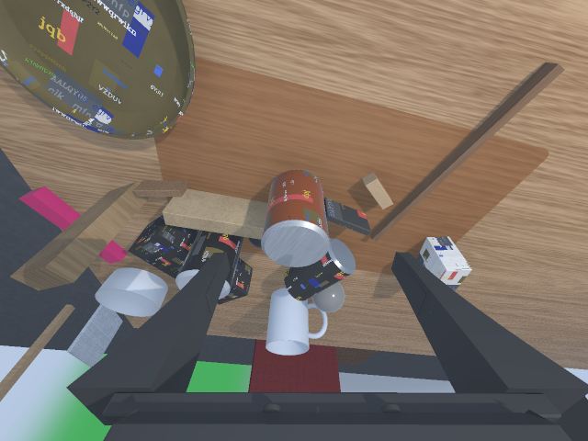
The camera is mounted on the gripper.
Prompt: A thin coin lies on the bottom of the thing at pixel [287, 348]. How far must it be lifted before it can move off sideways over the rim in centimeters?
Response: ~10.7 cm

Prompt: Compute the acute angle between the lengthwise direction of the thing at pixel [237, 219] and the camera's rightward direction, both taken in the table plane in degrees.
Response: ~12 degrees

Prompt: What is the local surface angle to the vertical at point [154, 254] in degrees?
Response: ~90 degrees

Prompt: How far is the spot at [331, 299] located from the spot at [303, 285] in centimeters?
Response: ~7.8 cm

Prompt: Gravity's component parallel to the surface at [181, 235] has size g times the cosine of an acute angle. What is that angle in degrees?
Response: ~0 degrees

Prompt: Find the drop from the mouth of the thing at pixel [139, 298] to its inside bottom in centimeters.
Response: ~4.8 cm

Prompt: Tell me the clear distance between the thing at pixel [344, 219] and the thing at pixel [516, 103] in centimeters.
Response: ~3.5 cm

